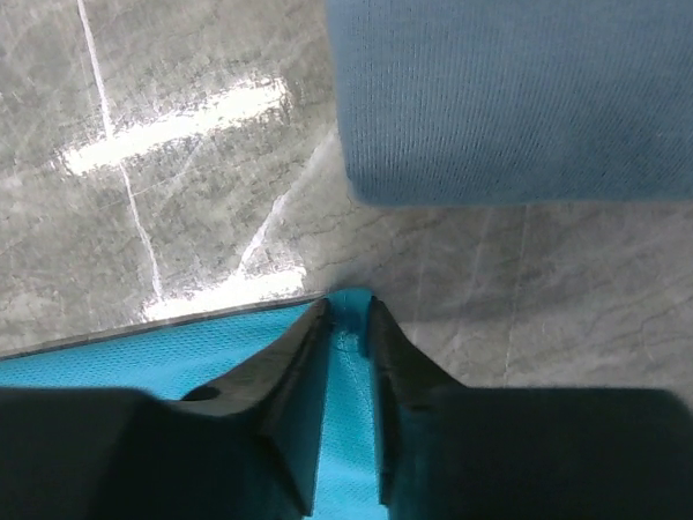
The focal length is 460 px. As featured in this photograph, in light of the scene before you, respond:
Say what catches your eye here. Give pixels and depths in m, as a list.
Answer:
- folded grey-blue t-shirt (529, 83): 0.064 m

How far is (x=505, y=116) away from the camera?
0.222ft

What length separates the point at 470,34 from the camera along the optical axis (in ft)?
0.206

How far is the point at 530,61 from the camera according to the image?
6.3 centimetres

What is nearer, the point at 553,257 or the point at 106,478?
the point at 106,478

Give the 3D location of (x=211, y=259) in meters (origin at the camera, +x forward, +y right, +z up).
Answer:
(0.149, -0.044, 0.000)

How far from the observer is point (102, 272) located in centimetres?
15.5

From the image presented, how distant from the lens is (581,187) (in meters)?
0.080

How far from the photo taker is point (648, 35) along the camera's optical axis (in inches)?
2.39

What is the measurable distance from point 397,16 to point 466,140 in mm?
21

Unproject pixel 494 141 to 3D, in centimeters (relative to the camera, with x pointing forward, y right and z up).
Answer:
(7.1, 2.4, 1.9)

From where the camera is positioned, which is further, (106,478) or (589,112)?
(589,112)

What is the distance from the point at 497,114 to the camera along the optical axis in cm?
6.8

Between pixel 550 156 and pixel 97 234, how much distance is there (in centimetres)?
13.8

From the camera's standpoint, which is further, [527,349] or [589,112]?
[527,349]

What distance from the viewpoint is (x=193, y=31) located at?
122mm

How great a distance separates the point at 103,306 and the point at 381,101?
13.5 cm

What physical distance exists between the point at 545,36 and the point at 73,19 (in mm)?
124
